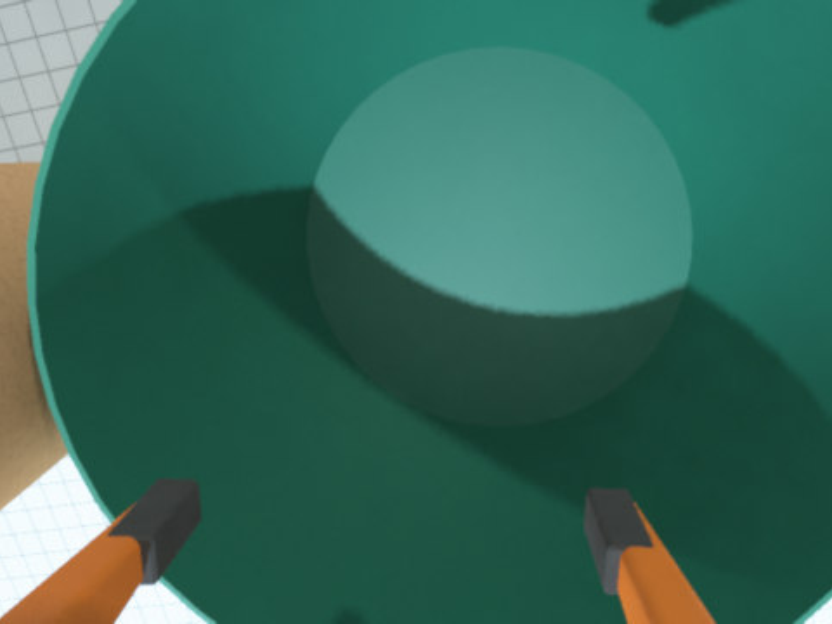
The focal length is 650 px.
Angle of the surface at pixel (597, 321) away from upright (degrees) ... 90°
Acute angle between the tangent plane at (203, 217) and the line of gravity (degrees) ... 13°
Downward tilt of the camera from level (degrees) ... 70°
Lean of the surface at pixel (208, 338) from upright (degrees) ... 10°
